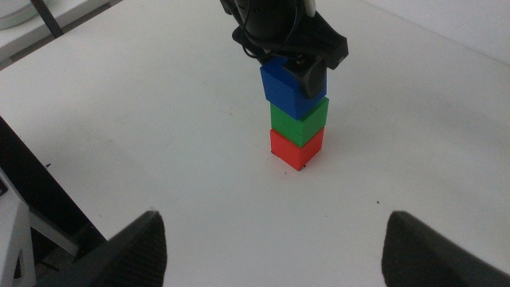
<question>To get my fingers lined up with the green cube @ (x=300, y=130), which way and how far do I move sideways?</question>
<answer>4.3 cm to the right.</answer>
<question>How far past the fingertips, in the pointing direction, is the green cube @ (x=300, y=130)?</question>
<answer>29.1 cm.</answer>
